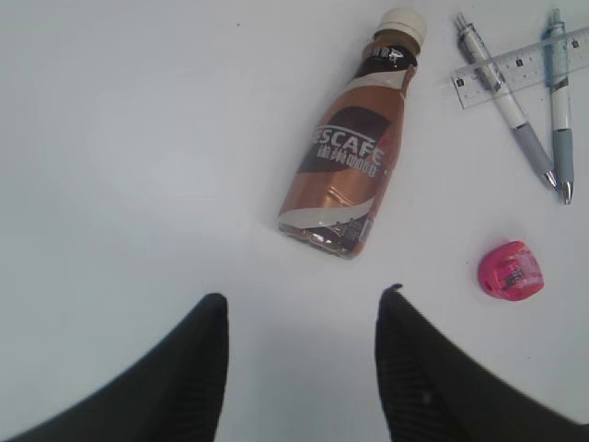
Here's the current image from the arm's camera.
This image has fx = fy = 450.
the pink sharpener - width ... 4 cm
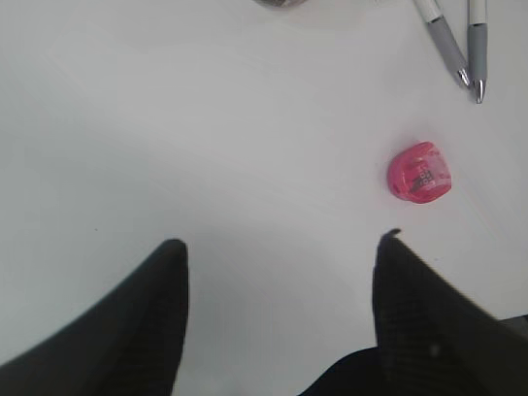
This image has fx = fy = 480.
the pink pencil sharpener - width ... 4 cm
